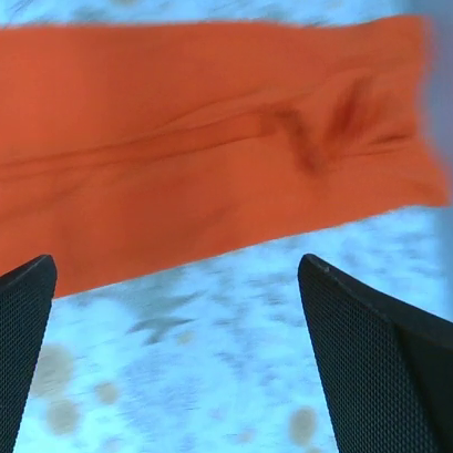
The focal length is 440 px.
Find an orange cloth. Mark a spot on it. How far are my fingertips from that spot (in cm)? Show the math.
Where the fingertips would meet: at (175, 264), depth ≈ 14.9 cm
Orange cloth: at (126, 153), depth ≈ 37.8 cm
Ahead = object depth - fingertip depth = 37.8 - 14.9 = 22.9 cm
Right of the fingertips ≈ -4.4 cm
Down from the fingertips ≈ -6.7 cm
Distance = sqrt(ahead^2 + right^2 + down^2) = sqrt(22.9^2 + (-4.4)^2 + (-6.7)^2) = 24.3 cm
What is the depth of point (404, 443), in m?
0.08
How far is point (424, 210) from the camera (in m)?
0.52
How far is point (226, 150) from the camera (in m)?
0.41
